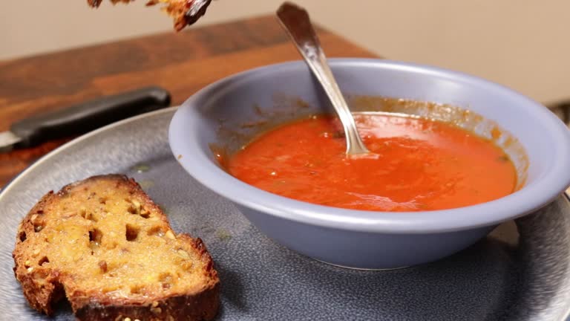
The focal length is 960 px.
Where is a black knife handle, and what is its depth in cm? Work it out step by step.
Pixel: (88, 115)
Opposite edges: (15, 134), (168, 93)
Span in pixels = √((168 − 15)² + (134 − 93)²) = 158 px
Real span ≈ 9.5 cm
Distance = focal length × real span / span in pixels = 960 × 9.5 / 158 = 57.7 cm
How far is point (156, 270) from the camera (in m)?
0.439
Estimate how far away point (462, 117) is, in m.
0.536
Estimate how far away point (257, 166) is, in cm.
50.6
